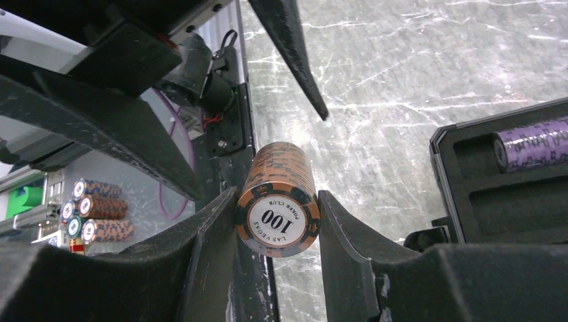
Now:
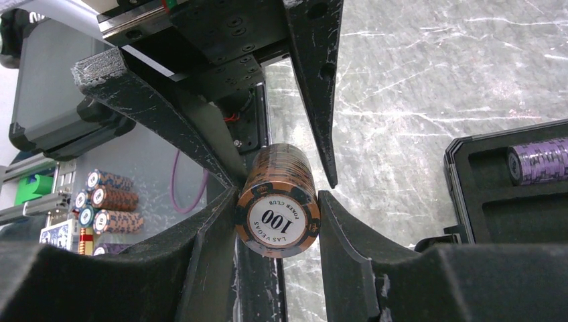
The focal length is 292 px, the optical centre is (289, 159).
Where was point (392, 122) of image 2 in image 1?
[377, 113]
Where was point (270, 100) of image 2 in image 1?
[254, 98]
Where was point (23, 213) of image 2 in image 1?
[14, 226]
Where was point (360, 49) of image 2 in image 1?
[342, 40]
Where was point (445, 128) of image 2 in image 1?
[430, 117]
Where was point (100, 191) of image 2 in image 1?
[87, 200]
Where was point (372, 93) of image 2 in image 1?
[355, 85]
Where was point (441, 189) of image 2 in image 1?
[429, 180]
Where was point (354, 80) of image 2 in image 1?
[337, 73]
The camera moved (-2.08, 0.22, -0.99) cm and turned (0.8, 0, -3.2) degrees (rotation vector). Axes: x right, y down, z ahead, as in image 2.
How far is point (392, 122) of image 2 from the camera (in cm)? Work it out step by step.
Same point in image 1: (377, 113)
Lens distortion: small
Corrected for the turn = (377, 113) rotated by (-0.8, 0, 3.2) degrees = (379, 122)
Shift in x = 379 − 392 = -13 px
Pixels from centre = 379 − 289 = 90 px
Depth = (focal length × move right − pixels from centre × move ahead) ÷ shift = (292 × (-2.08) − 90 × (-0.99)) ÷ (-13) = (-607.36 − (-89.1)) ÷ (-13) = -518.26 ÷ (-13) = 39.9 cm
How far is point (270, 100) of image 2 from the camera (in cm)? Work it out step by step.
Same point in image 1: (254, 98)
Lens distortion: small
Corrected for the turn = (254, 98) rotated by (-0.8, 0, 3.2) degrees = (257, 100)
Shift in x = 257 − 270 = -13 px
Pixels from centre = 257 − 289 = -32 px
Depth = (focal length × move right − pixels from centre × move ahead) ÷ shift = (292 × (-2.08) − (-32) × (-0.99)) ÷ (-13) = (-607.36 − 31.68) ÷ (-13) = -639.04 ÷ (-13) = 49.2 cm
